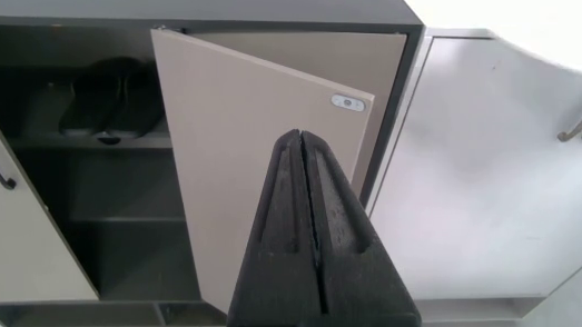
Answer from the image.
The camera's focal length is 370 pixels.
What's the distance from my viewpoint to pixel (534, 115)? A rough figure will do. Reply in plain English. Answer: It's 39 cm away.
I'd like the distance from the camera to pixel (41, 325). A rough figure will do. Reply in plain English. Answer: 66 cm.
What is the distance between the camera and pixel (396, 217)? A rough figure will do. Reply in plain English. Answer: Somewhere near 49 cm.
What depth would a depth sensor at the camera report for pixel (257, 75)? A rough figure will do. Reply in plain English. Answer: Pixel (257, 75) sits about 26 cm away.
